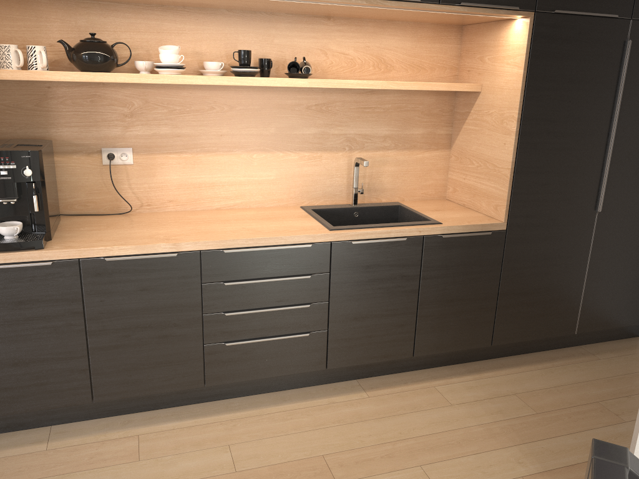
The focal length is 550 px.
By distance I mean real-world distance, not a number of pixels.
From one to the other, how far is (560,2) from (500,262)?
4.37 feet

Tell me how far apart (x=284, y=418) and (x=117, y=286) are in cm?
99

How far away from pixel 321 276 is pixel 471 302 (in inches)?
35.6

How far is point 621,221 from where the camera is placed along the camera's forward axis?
3.22m

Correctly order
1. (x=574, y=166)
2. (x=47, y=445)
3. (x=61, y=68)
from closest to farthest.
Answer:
(x=47, y=445)
(x=61, y=68)
(x=574, y=166)

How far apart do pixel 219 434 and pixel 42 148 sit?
4.82 feet

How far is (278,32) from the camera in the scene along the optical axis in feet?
9.47

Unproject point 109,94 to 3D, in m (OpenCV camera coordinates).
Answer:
(-1.03, -0.71, 2.72)

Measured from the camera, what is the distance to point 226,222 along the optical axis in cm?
278

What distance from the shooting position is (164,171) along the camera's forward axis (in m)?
2.90

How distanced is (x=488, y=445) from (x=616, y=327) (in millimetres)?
1504

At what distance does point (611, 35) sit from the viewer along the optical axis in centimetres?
284

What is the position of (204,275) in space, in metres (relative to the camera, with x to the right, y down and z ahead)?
(-0.52, 0.16, 2.51)

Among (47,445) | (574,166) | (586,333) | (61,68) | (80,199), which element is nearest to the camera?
(47,445)

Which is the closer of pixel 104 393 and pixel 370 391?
pixel 104 393

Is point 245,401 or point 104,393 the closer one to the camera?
point 104,393

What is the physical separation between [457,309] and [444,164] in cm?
94

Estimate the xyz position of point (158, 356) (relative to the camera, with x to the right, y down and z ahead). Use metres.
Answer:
(-0.74, 0.54, 2.55)

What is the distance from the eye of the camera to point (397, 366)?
120 inches

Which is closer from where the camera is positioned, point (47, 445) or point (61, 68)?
point (47, 445)

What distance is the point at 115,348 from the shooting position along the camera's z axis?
2470mm

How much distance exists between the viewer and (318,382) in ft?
9.59

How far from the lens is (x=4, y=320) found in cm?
229
